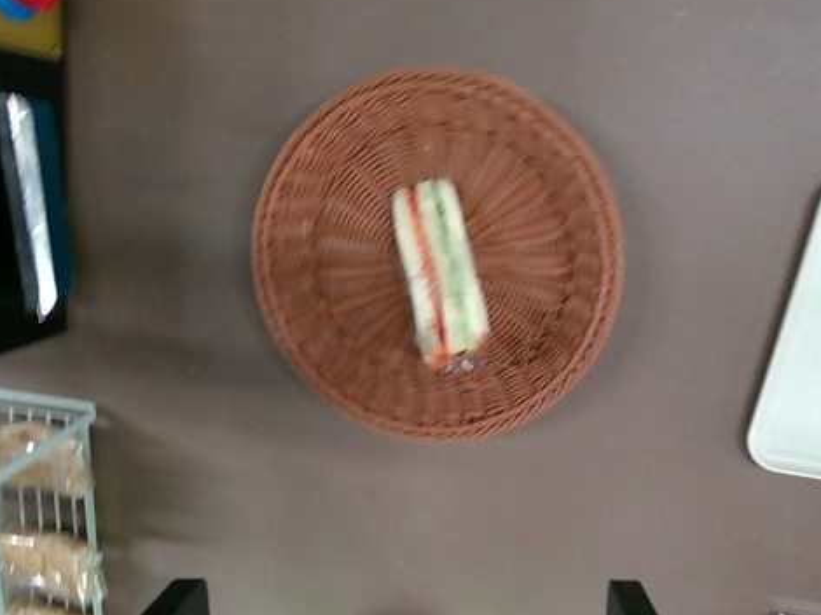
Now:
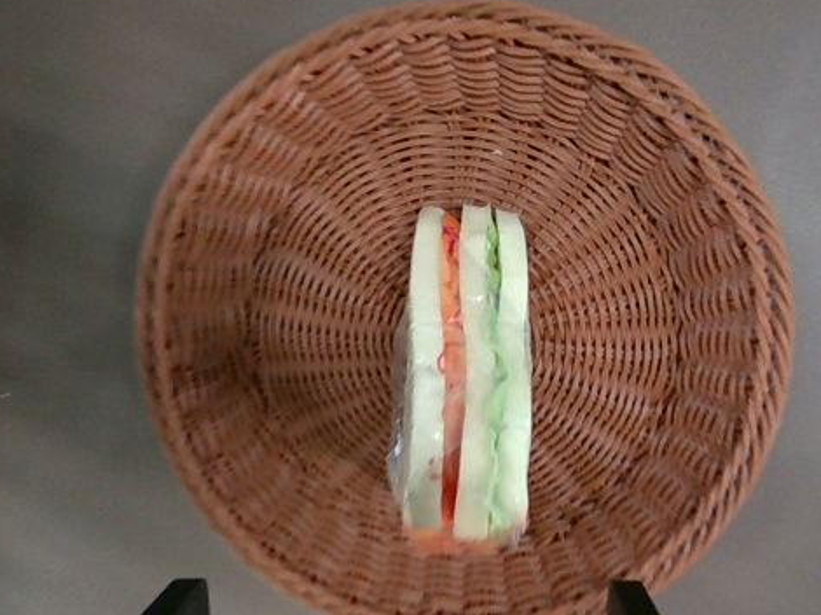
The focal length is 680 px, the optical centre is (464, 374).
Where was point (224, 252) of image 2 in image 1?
[294, 248]
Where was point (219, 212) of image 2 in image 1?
[286, 226]
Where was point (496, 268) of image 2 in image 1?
[442, 213]
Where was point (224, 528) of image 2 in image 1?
[338, 402]
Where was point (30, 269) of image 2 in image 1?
[188, 291]
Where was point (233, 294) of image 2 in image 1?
[306, 271]
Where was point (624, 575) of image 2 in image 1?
[566, 366]
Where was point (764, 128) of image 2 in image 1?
[579, 83]
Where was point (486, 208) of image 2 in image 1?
[429, 181]
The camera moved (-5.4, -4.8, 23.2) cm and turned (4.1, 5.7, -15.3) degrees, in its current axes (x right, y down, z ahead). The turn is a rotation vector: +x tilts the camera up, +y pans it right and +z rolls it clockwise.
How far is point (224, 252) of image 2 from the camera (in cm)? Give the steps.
In image 1: (294, 248)
Lens distortion: small
Without the rotation = (294, 248) rotated by (-4.1, -5.7, 15.3) degrees = (258, 245)
Shift in x = 258 - 224 = 34 px
Pixels from centre = 258 - 464 = -206 px
Depth = (focal length × move right - pixels from centre × move ahead) / shift = (680 × (-5.4) - (-206) × 23.2) / 34 = (-3672 - (-4779.2)) / 34 = 1107.2 / 34 = 32.6 cm
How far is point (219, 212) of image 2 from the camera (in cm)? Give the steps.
In image 1: (286, 226)
Lens distortion: small
Without the rotation = (286, 226) rotated by (-4.1, -5.7, 15.3) degrees = (256, 221)
Shift in x = 256 - 219 = 37 px
Pixels from centre = 256 - 464 = -208 px
Depth = (focal length × move right - pixels from centre × move ahead) / shift = (680 × (-5.4) - (-208) × 23.2) / 37 = (-3672 - (-4825.6)) / 37 = 1153.6 / 37 = 31.2 cm
